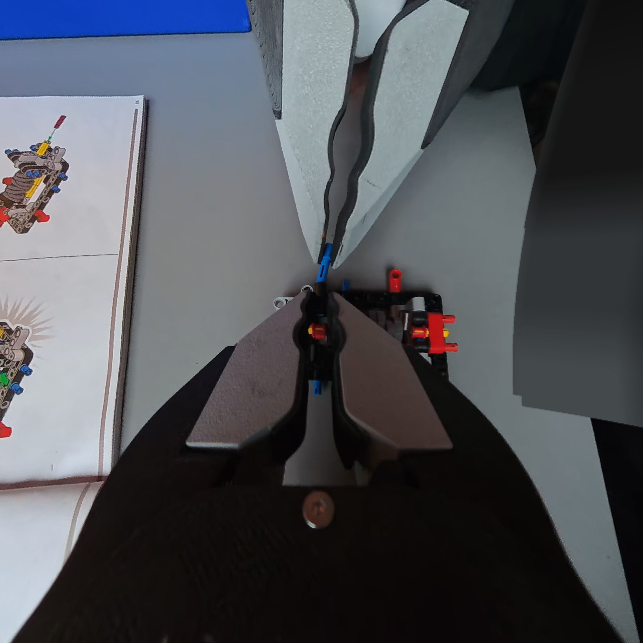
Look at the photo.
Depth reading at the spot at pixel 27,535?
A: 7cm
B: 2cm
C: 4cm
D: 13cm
D: 13cm
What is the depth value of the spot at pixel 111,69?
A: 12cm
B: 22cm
B: 22cm
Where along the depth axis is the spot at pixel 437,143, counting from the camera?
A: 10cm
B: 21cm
B: 21cm
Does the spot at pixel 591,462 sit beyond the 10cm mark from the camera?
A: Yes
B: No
A: Yes
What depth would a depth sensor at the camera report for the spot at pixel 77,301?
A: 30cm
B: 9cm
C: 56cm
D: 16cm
D: 16cm
